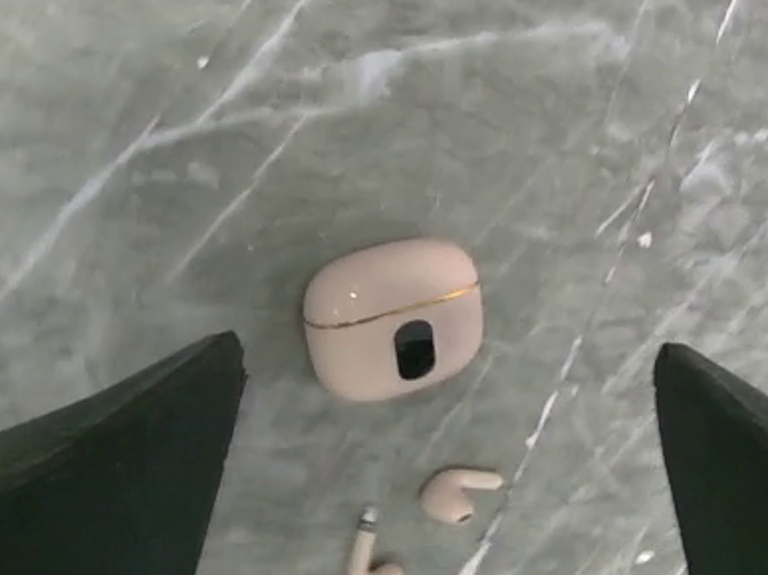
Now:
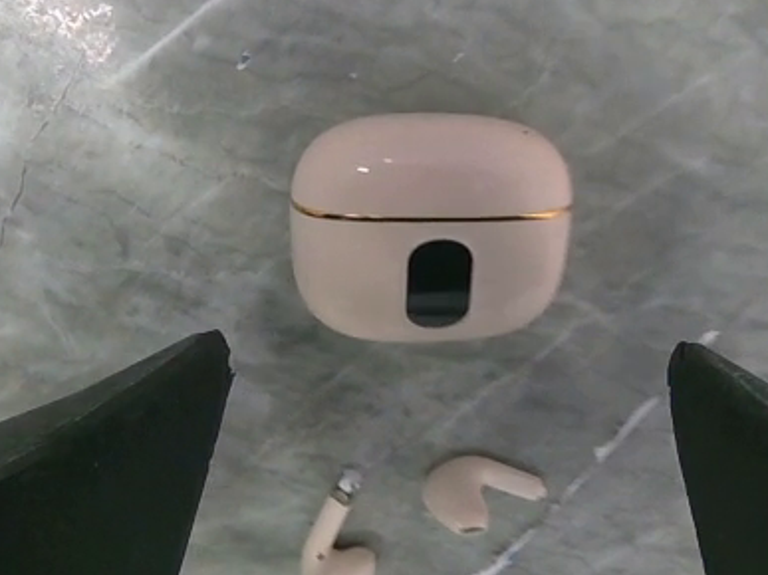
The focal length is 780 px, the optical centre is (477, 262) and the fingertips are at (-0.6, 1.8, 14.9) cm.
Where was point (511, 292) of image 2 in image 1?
[457, 344]
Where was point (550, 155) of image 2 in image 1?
[458, 251]
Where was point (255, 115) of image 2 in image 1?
[263, 277]
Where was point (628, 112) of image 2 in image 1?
[491, 212]
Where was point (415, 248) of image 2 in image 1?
[397, 330]
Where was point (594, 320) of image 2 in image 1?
[504, 351]
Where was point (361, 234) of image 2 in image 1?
[362, 331]
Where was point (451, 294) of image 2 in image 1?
[424, 354]
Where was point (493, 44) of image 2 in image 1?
[402, 193]
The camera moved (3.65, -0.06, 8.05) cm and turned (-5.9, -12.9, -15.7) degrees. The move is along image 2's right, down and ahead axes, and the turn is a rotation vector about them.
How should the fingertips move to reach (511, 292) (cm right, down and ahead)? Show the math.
Match in image 1: (457, 344)
Lens distortion: small
Corrected for the turn = (457, 344) rotated by (5.9, 12.9, 15.7) degrees = (621, 280)
Shift in x = 621 - 511 = 110 px
Pixels from centre = 621 - 477 = 144 px
Depth = (focal length * move right - pixels from centre * move ahead) / shift = (780 * 3.65 - 144 * 8.05) / 110 = (2847 - 1159.2) / 110 = 1687.8 / 110 = 15.3 cm
Right of the camera = (x - centre x) * depth / focal length = (511 - 477) * 15.3 / 780 = 0.7 cm
Down from the camera = (y - centre y) * depth / focal length = (292 - 262) * 15.3 / 780 = 0.6 cm
Offset = (right, down, depth) - fingertips = (0.7, 0.6, 15.3) - (-0.6, 1.8, 14.9) = (1.3, -1.2, 0.4) cm
Would closing now pinch that exact spot? maybe
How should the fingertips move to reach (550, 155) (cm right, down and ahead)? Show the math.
Match in image 1: (458, 251)
Lens distortion: small
Corrected for the turn = (458, 251) rotated by (5.9, 12.9, 15.7) degrees = (649, 189)
Shift in x = 649 - 550 = 99 px
Pixels from centre = 649 - 477 = 172 px
Depth = (focal length * move right - pixels from centre * move ahead) / shift = (780 * 3.65 - 172 * 8.05) / 99 = (2847 - 1384.6) / 99 = 1462.4 / 99 = 14.8 cm
Right of the camera = (x - centre x) * depth / focal length = (550 - 477) * 14.8 / 780 = 1.4 cm
Down from the camera = (y - centre y) * depth / focal length = (155 - 262) * 14.8 / 780 = -2.0 cm
Offset = (right, down, depth) - fingertips = (1.4, -2.0, 14.8) - (-0.6, 1.8, 14.9) = (2.0, -3.8, -0.1) cm
Would closing now pinch that exact spot? no
